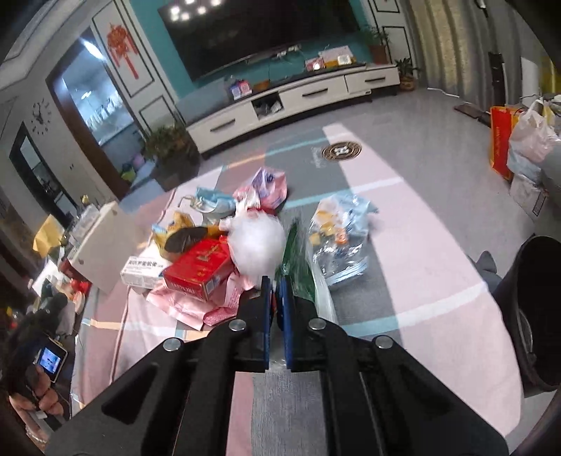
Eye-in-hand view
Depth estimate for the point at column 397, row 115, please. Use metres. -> The point at column 397, row 115 has a depth from the camera of 1.33 metres.
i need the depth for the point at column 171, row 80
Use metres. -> The picture puts the point at column 171, row 80 at a depth of 1.51 metres.
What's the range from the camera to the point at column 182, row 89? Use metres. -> Seen from the camera, the point at column 182, row 89 lies at a depth of 1.61 metres.
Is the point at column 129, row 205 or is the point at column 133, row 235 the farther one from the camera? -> Between the point at column 129, row 205 and the point at column 133, row 235, the one lying at greater depth is the point at column 129, row 205.
